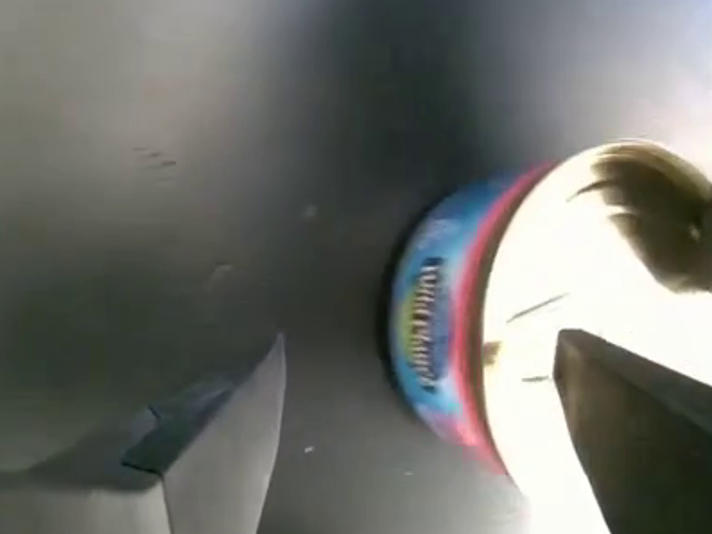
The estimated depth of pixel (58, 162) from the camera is 0.122 m.
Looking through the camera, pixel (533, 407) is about 0.129 m away.
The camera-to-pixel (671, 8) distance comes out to 0.189 m.
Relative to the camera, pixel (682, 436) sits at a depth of 0.069 m.
